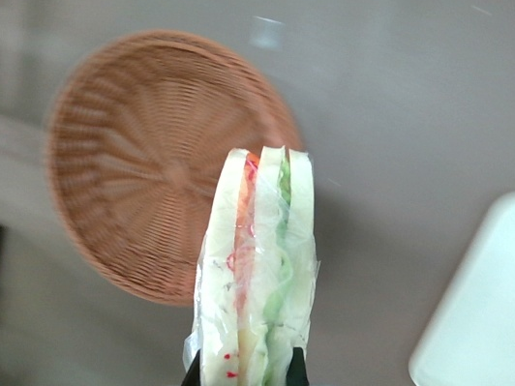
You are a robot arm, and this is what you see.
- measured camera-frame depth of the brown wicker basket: 44 cm.
